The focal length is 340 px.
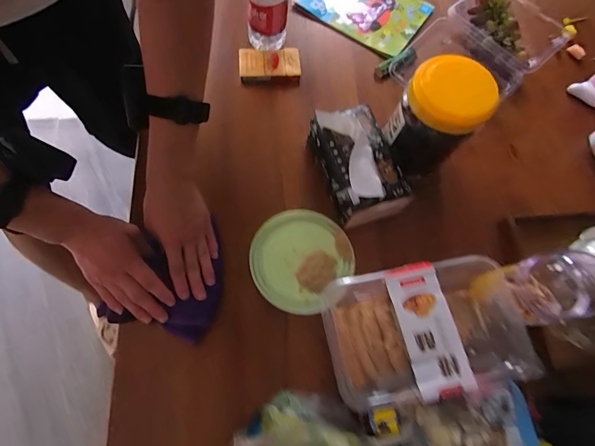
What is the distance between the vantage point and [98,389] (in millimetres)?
797

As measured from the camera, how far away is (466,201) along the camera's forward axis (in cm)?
51.7

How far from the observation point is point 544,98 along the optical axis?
0.582 meters

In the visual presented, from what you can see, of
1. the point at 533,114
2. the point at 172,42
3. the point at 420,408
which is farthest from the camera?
the point at 533,114

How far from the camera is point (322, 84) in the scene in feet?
1.898

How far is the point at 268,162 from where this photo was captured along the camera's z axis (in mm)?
521

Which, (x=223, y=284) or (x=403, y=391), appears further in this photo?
(x=223, y=284)

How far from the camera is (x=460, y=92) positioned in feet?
1.323

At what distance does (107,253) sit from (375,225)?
13.65 inches

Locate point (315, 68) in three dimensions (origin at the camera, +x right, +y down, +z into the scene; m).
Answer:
(0.028, -0.256, 0.590)

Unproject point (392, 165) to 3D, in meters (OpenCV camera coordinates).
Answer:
(0.122, -0.074, 0.463)

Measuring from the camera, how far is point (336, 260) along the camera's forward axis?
0.470 m

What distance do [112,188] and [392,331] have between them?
3.093 ft

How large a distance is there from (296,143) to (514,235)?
1.076 feet

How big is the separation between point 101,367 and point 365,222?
774 mm

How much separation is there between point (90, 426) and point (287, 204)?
739 mm

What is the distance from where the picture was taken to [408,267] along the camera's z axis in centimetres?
39.8

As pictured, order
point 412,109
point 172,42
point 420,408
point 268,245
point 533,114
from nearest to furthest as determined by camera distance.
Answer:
point 172,42
point 420,408
point 412,109
point 268,245
point 533,114

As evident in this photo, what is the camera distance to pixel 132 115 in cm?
38.9

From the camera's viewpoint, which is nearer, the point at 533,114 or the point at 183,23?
the point at 183,23

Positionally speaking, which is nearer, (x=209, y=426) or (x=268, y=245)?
(x=209, y=426)

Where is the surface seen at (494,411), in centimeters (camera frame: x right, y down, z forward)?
(20.0, 19.3, 35.6)

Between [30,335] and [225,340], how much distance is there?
745 millimetres
